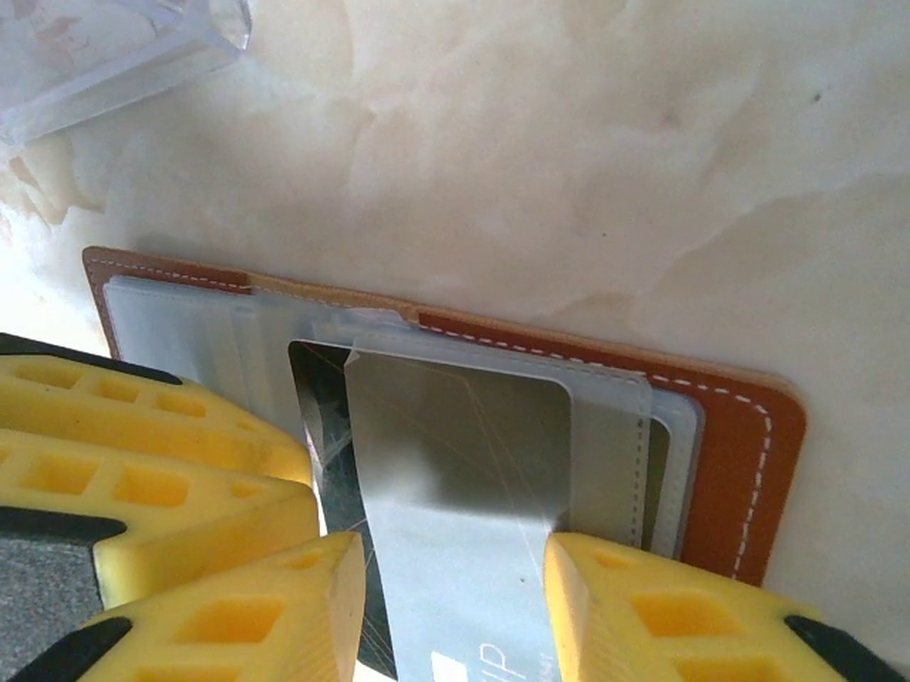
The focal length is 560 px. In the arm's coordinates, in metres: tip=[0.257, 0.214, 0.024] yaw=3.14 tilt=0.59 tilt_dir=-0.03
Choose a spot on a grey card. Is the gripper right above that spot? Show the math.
Grey card: pixel (462, 455)
Spot straight below the gripper: (484, 528)
Offset right in the image ≈ -0.004 m
Offset up in the image ≈ 0.014 m
Image right, in the arm's axes = (cos(yaw), sin(yaw)) = (cos(3.14), sin(3.14)) = (-1.000, 0.002)
Image up, in the arm's axes = (-sin(yaw), cos(yaw)) = (-0.002, -1.000)
Move = offset right × image right + offset up × image up = -0.004 × (-1.000, 0.002) + 0.014 × (-0.002, -1.000) = (0.004, -0.014) m
Target = tip + move = (0.257, 0.214) + (0.004, -0.014) = (0.261, 0.200) m
Distance to move = √(0.004² + (-0.014)²) = 0.015 m
Lined up (within 0.02 m)? 0.015 < 0.02, so yes
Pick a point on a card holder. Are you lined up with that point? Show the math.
Card holder: pixel (740, 469)
Spot straight below the gripper: (484, 528)
Offset right in the image ≈ 0.037 m
Offset up in the image ≈ 0.024 m
Image right, in the arm's axes = (cos(yaw), sin(yaw)) = (cos(3.14), sin(3.14)) = (-1.000, 0.002)
Image up, in the arm's axes = (-sin(yaw), cos(yaw)) = (-0.002, -1.000)
Move = offset right × image right + offset up × image up = 0.037 × (-1.000, 0.002) + 0.024 × (-0.002, -1.000) = (-0.037, -0.024) m
Target = tip + move = (0.257, 0.214) + (-0.037, -0.024) = (0.220, 0.190) m
Distance to move = √((-0.037)² + (-0.024)²) = 0.044 m
Lined up (within 0.02 m)? 0.044 ≥ 0.02, so no
